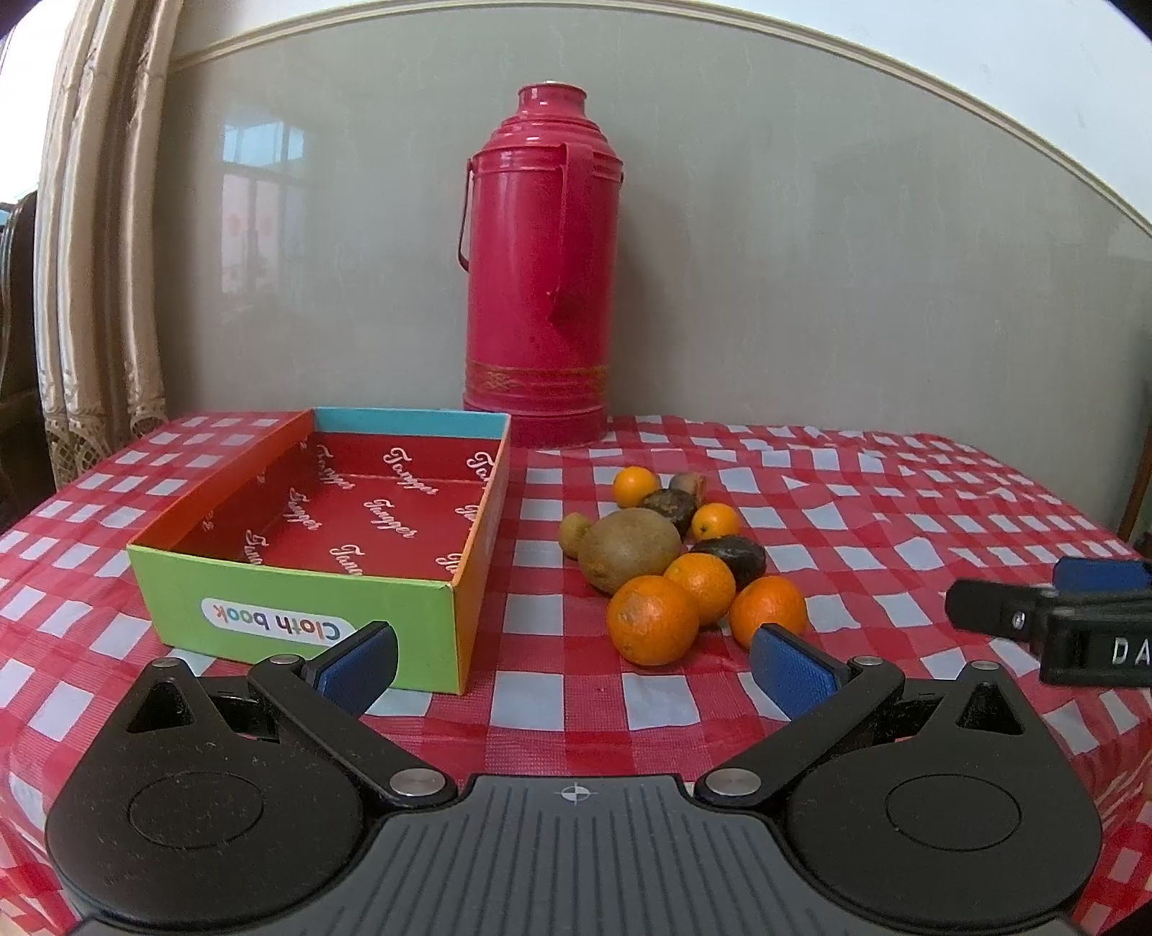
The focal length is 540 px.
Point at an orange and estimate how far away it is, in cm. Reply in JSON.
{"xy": [654, 622], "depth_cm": 22.7}
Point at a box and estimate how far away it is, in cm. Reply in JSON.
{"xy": [350, 518], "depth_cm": 35.2}
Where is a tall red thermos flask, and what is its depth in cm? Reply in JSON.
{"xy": [546, 180], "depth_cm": 40.9}
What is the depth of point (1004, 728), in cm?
6.5
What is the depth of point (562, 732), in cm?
20.2
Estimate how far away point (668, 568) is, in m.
0.275
